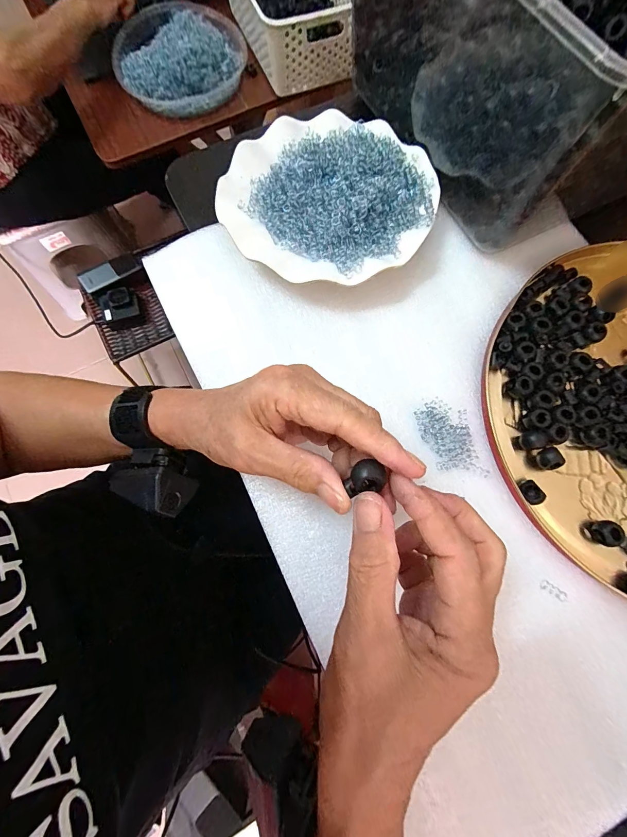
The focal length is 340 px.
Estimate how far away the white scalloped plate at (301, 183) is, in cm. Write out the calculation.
Edges: (215, 198), (439, 198)
Real span: about 20.2 cm
Span in the image = 439 - 215 = 224 px
Distance from the camera = focal length * real span / span in the image = 340 * 20.2 / 224 = 30.7 cm
